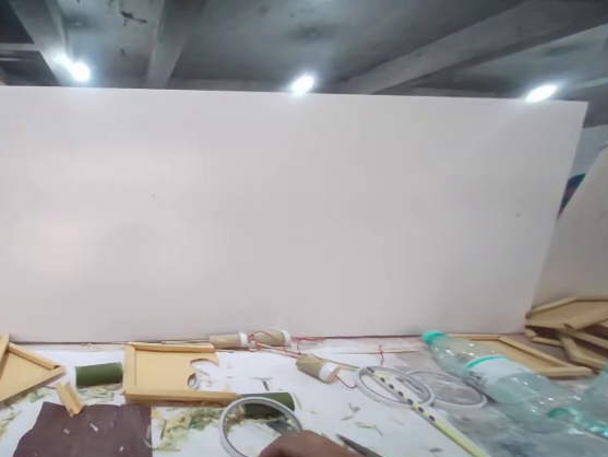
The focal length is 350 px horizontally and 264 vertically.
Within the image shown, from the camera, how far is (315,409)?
41.4 centimetres

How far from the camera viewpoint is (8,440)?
0.716 ft

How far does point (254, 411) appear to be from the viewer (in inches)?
14.19

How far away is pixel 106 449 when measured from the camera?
0.818 feet

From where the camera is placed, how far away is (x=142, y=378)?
0.37 metres

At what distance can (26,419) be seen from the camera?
250 millimetres

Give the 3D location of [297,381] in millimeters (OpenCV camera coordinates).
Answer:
(0, 273, 472)

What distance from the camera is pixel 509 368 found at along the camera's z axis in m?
0.55

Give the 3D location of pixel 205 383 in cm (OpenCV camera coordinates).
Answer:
(-11.1, 26.1, 40.4)

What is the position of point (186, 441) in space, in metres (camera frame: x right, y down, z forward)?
(-0.101, 0.281, 0.292)

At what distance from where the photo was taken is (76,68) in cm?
406.8

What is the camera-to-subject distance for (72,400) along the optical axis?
29.5 centimetres
